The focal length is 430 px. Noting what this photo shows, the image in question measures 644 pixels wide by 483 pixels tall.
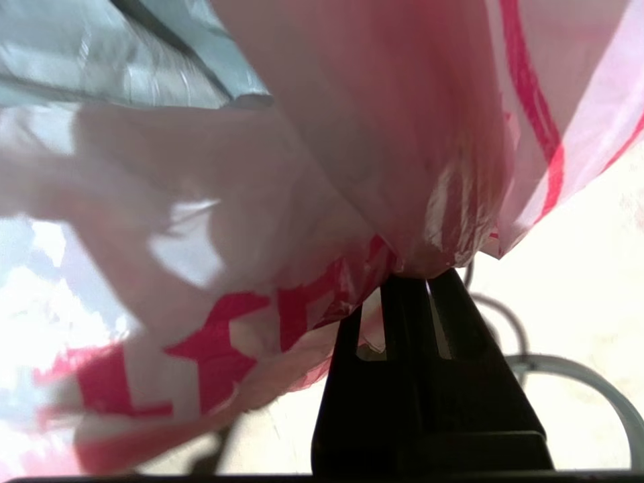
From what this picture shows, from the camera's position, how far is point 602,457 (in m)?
0.399

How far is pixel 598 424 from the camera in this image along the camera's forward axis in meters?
0.395

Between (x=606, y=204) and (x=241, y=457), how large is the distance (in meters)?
0.418

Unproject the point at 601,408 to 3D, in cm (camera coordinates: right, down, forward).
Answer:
(26.8, 16.1, 39.2)

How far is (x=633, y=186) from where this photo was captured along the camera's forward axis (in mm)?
358

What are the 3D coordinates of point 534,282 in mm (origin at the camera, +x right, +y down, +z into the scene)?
(193, 37, 379)

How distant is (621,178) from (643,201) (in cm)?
3.0

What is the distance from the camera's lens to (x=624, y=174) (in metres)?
0.357

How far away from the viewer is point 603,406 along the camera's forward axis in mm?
391

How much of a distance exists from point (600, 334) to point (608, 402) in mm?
71

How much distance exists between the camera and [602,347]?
15.05 inches

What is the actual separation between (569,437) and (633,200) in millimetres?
234

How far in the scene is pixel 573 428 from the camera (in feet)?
1.304

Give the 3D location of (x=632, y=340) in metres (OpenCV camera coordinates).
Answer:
(0.291, 0.093, 0.379)

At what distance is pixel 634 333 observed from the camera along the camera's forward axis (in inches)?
14.86

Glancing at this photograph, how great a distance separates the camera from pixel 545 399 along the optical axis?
1.299 feet

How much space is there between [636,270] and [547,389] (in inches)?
5.43
